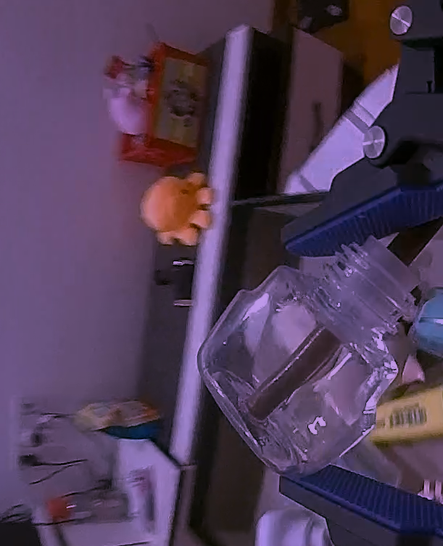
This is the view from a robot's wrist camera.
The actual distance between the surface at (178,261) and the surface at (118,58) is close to 0.67 metres.
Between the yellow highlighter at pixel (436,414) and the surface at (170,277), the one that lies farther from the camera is the surface at (170,277).
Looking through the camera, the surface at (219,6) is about 1.45 metres away.
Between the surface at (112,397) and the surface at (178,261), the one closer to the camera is the surface at (178,261).
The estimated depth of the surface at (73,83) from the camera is 1.22 metres.
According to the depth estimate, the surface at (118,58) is 1.24 metres from the camera.
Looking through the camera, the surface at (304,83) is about 1.14 metres away.
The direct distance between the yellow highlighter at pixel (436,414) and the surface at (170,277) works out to 1.02 metres.
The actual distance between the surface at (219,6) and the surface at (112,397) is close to 1.44 metres.
